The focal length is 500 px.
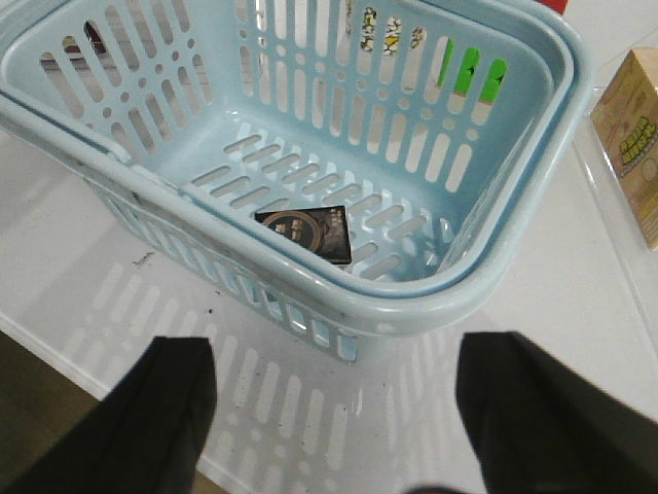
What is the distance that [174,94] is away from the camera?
469 millimetres

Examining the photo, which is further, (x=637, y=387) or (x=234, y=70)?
(x=234, y=70)

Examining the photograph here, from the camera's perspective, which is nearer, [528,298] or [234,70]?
[528,298]

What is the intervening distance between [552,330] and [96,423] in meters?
0.38

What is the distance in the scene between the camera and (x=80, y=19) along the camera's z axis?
12.76 inches

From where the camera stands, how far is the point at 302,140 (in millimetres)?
480

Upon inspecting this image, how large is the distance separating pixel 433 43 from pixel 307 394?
258mm

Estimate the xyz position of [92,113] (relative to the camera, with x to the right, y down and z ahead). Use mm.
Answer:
(-166, -86, 363)

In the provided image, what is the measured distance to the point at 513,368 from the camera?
9.7 centimetres

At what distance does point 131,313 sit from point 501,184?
0.960ft

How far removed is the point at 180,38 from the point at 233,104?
96 millimetres

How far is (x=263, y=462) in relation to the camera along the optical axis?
0.34m

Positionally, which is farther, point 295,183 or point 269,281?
point 295,183

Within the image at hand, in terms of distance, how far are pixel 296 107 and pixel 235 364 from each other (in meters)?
0.23

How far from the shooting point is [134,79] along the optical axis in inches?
15.17

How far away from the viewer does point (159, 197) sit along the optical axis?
8.88 inches

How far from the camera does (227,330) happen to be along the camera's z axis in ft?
1.28

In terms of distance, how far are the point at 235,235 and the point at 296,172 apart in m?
0.26

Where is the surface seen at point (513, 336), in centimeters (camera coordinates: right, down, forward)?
(3.9, 2.1, 10.6)

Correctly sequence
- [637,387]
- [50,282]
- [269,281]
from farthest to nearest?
[50,282] → [637,387] → [269,281]

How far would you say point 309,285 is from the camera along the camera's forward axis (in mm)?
204

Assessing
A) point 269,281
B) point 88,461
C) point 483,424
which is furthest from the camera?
point 269,281

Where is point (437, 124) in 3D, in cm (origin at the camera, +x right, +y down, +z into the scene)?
(8.4, -8.4, 38.4)
